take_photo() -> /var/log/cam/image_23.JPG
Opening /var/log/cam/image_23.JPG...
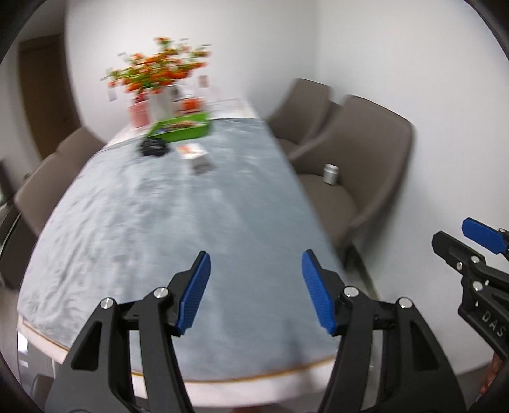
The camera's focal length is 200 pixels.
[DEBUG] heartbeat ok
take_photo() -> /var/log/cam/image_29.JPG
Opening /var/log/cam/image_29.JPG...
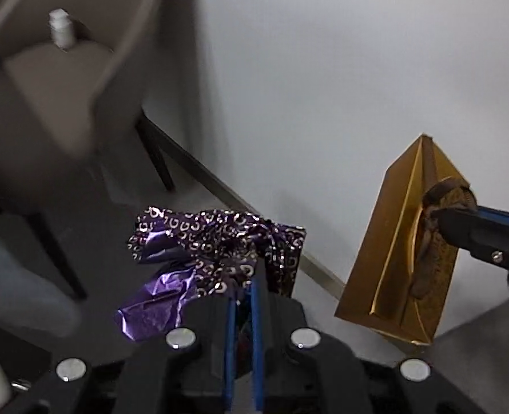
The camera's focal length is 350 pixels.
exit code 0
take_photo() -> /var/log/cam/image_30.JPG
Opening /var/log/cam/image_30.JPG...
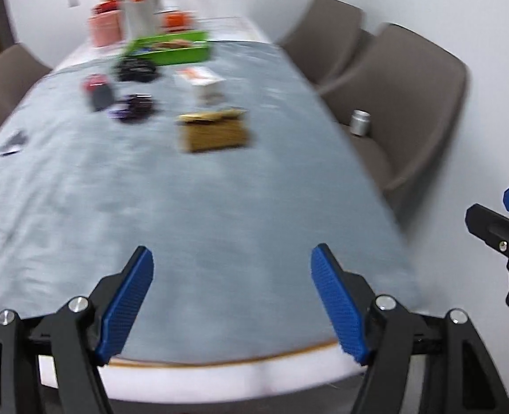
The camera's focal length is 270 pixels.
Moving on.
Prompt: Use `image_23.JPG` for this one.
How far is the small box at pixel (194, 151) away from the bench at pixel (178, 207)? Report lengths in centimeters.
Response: 15.1cm

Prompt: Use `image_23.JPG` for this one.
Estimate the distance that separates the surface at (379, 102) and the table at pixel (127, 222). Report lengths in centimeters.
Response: 97.1cm

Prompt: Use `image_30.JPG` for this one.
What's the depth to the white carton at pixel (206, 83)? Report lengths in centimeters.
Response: 44.7cm

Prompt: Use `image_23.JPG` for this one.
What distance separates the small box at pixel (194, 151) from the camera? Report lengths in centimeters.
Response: 44.7cm

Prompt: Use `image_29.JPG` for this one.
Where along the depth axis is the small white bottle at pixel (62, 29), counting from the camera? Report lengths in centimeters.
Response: 64.5cm

